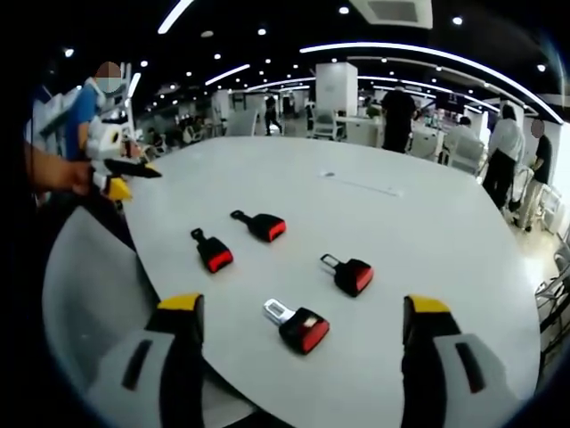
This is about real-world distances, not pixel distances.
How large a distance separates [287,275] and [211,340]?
0.513ft

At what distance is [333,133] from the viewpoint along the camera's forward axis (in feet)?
9.897

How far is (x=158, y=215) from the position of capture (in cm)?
47.4

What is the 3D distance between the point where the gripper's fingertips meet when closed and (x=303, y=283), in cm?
15.7

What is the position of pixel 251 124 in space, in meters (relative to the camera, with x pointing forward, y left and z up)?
(1.596, 0.405, 0.871)

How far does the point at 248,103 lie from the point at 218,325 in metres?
6.819

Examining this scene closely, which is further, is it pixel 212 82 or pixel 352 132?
pixel 212 82

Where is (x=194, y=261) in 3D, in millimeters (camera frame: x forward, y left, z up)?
(320, 193, -87)

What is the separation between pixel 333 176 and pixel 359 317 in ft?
1.621

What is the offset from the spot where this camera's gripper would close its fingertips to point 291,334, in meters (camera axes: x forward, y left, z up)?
(0.058, 0.007, -0.072)

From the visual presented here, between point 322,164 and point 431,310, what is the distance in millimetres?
737

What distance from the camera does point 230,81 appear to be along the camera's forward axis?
5263 mm

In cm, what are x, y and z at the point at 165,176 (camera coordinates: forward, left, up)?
(83.0, 70.2, 22.0)

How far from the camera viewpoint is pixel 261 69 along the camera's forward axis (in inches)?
186.10

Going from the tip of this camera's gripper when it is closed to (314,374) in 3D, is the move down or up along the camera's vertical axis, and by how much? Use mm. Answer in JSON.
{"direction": "down", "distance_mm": 122}

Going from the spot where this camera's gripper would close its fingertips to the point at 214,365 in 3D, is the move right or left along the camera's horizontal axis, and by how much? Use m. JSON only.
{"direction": "left", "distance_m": 0.105}

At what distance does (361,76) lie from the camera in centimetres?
438.0

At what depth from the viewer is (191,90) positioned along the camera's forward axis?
14.814ft

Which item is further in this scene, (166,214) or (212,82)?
(212,82)

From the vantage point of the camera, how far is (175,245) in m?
0.358

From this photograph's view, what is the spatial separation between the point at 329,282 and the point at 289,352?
0.127 m

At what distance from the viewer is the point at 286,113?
552.8cm

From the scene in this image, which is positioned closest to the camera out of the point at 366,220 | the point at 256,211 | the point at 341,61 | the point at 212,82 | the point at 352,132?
the point at 366,220

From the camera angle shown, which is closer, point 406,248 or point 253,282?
point 253,282

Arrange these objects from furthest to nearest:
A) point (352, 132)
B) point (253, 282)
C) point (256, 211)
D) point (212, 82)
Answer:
point (212, 82)
point (352, 132)
point (256, 211)
point (253, 282)

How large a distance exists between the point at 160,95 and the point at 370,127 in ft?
20.420

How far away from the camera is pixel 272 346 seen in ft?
0.639
